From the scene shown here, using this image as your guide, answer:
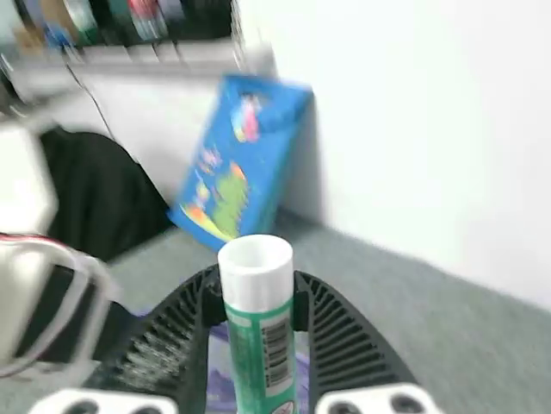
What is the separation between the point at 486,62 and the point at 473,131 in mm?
69

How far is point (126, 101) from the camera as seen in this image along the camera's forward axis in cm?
103.7

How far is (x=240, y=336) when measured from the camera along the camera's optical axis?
0.12 metres

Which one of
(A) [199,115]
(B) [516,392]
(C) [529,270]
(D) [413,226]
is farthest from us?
(A) [199,115]

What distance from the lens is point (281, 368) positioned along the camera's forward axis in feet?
0.42

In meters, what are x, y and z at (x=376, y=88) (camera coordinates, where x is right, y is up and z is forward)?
(0.115, 0.147, 0.480)

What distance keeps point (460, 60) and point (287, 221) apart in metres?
0.38

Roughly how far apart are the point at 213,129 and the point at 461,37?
41.4 cm

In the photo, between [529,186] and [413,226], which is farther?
[413,226]

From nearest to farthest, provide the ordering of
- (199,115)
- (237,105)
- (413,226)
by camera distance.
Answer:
(413,226) < (237,105) < (199,115)

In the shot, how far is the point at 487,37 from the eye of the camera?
1.217ft

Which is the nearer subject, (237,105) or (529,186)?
(529,186)

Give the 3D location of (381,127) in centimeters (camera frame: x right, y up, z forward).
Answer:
(12.6, 10.2, 49.5)

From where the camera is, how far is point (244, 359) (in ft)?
0.41

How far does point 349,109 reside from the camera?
0.52 m

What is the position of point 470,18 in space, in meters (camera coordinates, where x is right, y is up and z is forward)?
(0.181, 0.182, 0.376)

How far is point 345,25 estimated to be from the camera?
1.574ft

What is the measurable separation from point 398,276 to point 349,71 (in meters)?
0.27

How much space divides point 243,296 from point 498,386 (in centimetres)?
34.8

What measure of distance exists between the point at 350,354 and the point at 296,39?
52.7 centimetres

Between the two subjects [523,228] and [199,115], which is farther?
[199,115]

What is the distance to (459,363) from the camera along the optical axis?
38.4 centimetres

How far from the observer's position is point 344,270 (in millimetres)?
537
